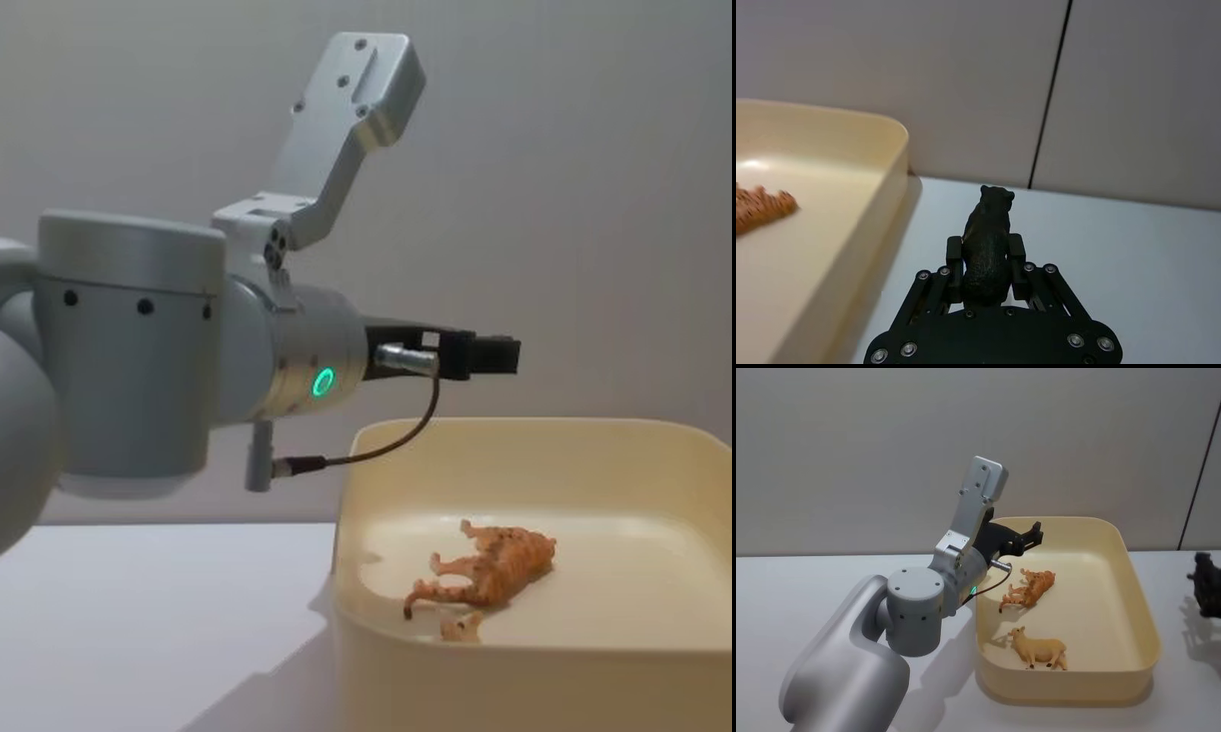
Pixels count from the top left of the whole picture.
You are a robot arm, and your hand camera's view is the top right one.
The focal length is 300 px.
Query: Work out which of the small black toy bear at (987, 241) and point (978, 152) is closer to the camera.
Result: the small black toy bear at (987, 241)
Query: How far away from the viewer does point (1061, 141) sit?
Result: approx. 36.2 cm
Query: I need to know: is point (913, 120) over 20 cm from the camera? Write 1 for yes and 0 for no.
Result: 1
